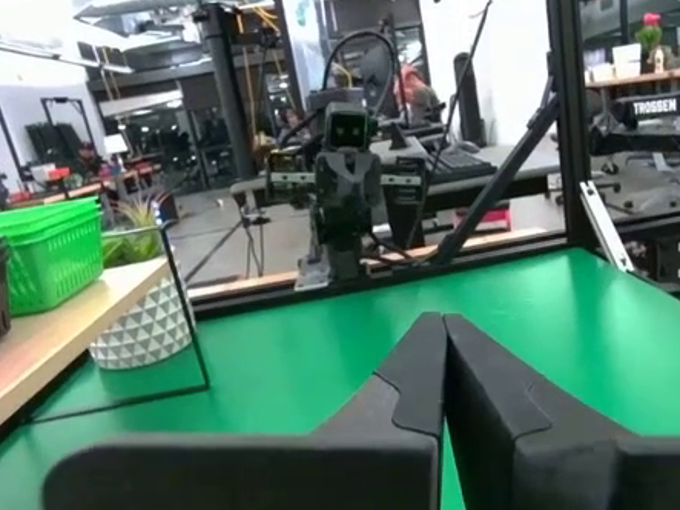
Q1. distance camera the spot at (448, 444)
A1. 14.2 in

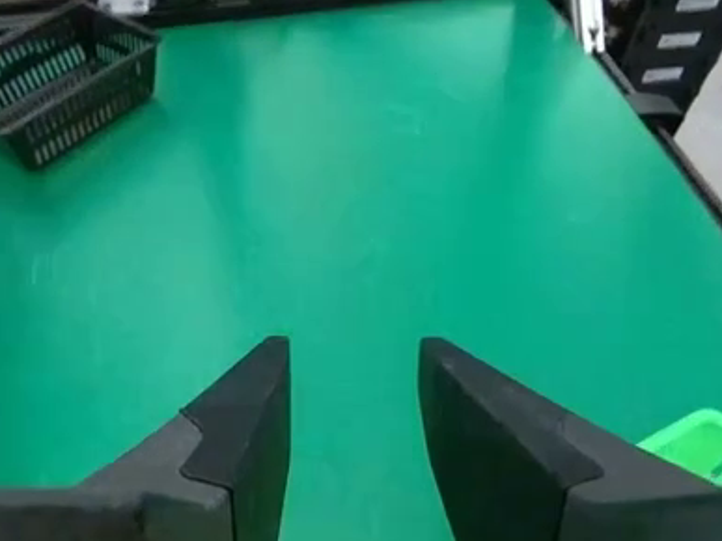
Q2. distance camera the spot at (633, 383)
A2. 13.9 in

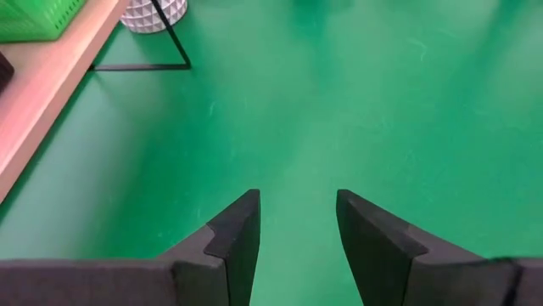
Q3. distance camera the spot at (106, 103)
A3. 17.1 in

